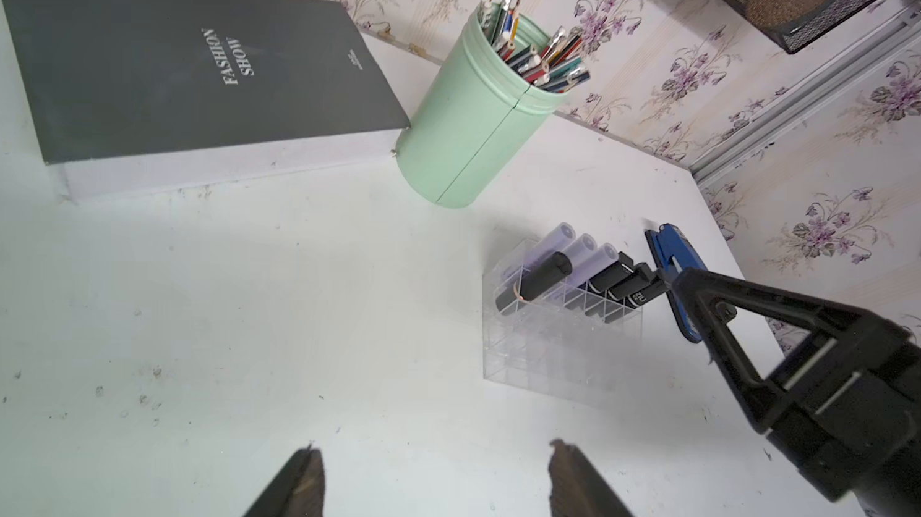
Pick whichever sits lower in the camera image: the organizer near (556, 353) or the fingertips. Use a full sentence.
In the camera image, the fingertips appear lower than the organizer near (556, 353).
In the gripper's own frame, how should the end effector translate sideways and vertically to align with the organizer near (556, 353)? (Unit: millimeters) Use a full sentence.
To center the organizer near (556, 353) on the tool axis, the gripper moves 115mm right and 198mm down.
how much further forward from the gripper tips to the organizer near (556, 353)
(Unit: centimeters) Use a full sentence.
In the gripper's forward direction, the gap from the tips to the organizer near (556, 353) measures 25.3cm.
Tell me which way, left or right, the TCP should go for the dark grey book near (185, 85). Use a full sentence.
The side of the gripper that the dark grey book near (185, 85) is on is the left.
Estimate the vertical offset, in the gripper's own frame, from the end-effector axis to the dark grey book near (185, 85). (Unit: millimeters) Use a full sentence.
In the gripper's frame, the vertical correction needed to align with the dark grey book near (185, 85) is 39mm up.
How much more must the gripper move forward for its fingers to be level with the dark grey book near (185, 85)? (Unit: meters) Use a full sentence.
To be level with the dark grey book near (185, 85), the gripper must still advance 0.259m.
